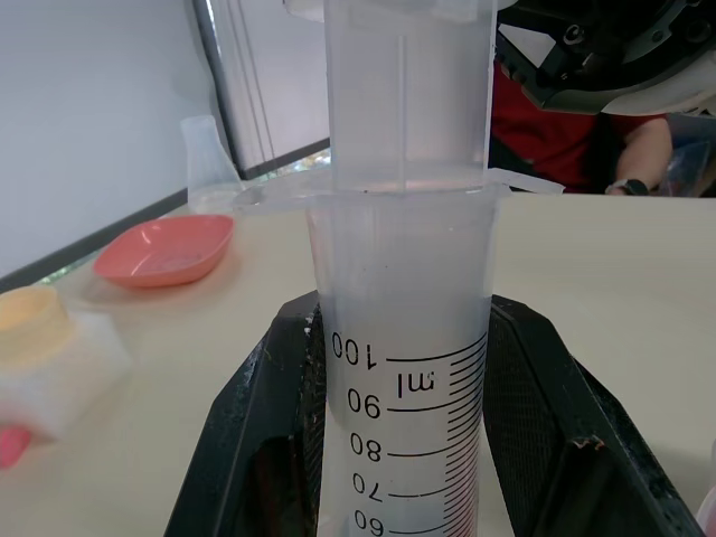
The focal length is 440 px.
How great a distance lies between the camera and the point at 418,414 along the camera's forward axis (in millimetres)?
77

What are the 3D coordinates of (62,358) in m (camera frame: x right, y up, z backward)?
(-0.202, -0.060, -0.296)

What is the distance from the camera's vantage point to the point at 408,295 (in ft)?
0.235

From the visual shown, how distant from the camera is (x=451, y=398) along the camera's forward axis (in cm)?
7.8

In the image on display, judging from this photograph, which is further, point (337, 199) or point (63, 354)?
point (63, 354)

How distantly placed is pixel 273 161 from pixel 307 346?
3.408 feet

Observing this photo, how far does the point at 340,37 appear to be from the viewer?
68 mm

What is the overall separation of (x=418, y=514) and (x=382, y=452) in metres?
0.016

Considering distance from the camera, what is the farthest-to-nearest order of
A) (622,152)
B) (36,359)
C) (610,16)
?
(622,152) → (36,359) → (610,16)

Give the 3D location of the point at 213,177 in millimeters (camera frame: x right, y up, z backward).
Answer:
(-198, 128, -597)

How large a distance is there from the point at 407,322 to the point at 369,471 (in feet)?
0.106

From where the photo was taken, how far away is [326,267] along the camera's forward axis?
78mm

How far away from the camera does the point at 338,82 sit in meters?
0.070

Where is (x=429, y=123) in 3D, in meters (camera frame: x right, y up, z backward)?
(0.011, 0.024, -0.071)

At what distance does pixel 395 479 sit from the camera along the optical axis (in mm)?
82

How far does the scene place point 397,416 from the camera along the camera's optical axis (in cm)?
7.7

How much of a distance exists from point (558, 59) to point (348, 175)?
0.230ft

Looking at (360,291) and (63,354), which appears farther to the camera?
(63,354)

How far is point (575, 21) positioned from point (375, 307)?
8.4 centimetres

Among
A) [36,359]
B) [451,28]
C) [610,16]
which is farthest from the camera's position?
[36,359]

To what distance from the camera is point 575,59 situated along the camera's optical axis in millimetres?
105

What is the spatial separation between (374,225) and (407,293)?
1.2 centimetres

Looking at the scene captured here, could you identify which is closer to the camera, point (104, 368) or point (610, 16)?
point (610, 16)
